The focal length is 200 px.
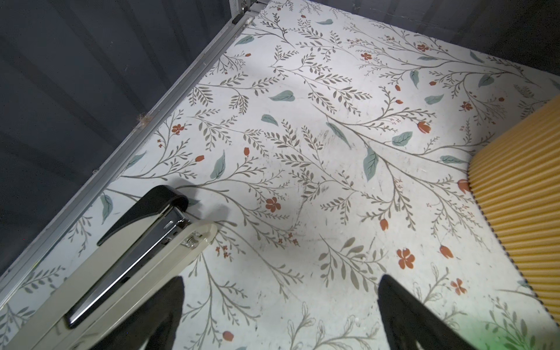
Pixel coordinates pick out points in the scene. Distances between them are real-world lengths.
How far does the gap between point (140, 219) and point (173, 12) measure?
0.918 feet

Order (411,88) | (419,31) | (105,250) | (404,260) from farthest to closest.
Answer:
(419,31) → (411,88) → (404,260) → (105,250)

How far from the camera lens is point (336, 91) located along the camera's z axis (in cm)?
25.8

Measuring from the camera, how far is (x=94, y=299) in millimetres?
136

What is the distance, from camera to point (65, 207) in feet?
0.77

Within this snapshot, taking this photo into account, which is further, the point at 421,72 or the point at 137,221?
the point at 421,72

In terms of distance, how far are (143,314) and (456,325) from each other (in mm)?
220

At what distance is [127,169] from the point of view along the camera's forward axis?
205 mm

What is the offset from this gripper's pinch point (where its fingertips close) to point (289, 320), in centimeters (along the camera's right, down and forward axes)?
(0.8, 5.7, 6.1)

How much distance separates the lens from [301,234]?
0.600 ft

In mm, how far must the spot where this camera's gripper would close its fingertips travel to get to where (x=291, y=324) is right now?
85

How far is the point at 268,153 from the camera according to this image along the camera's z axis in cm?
21.7

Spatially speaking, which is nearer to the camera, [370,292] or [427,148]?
[370,292]

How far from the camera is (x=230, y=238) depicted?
0.589ft

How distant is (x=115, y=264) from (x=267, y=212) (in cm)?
12.2

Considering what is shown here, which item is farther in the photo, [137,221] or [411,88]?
[411,88]

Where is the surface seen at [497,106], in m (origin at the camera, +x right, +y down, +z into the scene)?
(0.281, -0.083, 0.254)

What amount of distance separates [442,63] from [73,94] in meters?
0.47

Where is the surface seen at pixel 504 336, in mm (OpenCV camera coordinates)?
(177, 119, 155)

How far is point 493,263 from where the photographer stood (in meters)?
0.18

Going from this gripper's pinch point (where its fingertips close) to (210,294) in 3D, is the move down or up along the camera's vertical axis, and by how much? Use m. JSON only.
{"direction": "down", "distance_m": 0.041}

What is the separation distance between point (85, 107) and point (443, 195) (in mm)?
399

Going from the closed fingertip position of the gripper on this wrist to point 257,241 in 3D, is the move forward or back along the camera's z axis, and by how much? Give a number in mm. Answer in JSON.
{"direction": "forward", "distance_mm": 85}

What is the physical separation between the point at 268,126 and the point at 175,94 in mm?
190

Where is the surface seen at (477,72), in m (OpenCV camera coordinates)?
(0.280, -0.136, 0.279)

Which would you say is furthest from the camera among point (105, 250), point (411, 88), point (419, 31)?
point (419, 31)

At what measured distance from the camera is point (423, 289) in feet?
0.55
